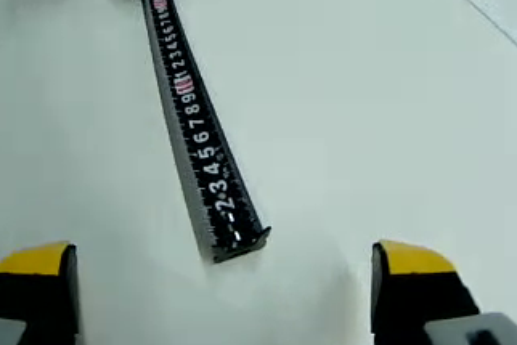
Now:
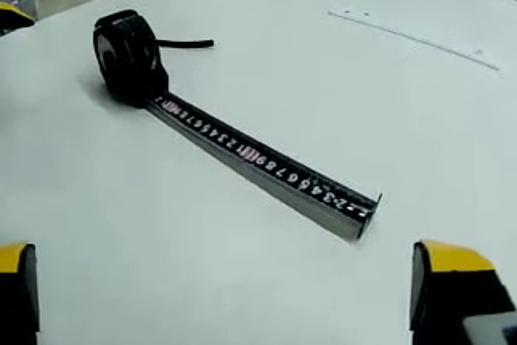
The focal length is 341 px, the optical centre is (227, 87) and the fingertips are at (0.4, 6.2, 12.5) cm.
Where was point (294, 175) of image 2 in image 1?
[205, 135]
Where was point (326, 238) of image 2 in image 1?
[189, 239]
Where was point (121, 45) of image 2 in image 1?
out of view
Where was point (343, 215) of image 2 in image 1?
[211, 221]
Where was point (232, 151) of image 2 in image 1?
[170, 73]
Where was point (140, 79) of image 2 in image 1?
out of view
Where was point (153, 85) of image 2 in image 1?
out of view
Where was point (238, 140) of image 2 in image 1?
[186, 63]
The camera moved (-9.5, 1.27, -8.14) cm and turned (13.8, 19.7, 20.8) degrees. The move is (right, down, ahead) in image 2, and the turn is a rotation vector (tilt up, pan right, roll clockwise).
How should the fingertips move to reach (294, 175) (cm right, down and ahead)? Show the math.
Same point in image 1: (205, 135)
Lens distortion: small
Corrected for the turn = (205, 135) rotated by (-13.8, -19.7, -20.8) degrees = (114, 259)
Disparity in x = 114 - 294 = -180 px
Pixels from centre = 114 - 227 = -113 px
Depth = (focal length * move right - pixels from centre * move ahead) / disparity = (341 * (-9.5) - (-113) * (-8.14)) / (-180) = (-3239.5 - 919.82) / (-180) = -4159.32 / (-180) = 23.1 cm
Right of the camera: about 4.7 cm
Down from the camera: about 6.2 cm
From the fingertips = (right, down, depth) - fingertips = (4.7, 6.2, 23.1) - (0.4, 6.2, 12.5) = (4.3, 0.0, 10.6) cm
Between the fingers? no
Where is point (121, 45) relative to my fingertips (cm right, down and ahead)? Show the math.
Same point in image 1: out of view, so can't triangulate
Depth by eye: about 30.5 cm
Right of the camera: about -9.8 cm
Down from the camera: about -3.8 cm
From the fingertips = (right, down, depth) - fingertips = (-9.8, -3.8, 30.5) - (0.4, 6.2, 12.5) = (-10.2, -10.0, 18.0) cm
Between the fingers? no
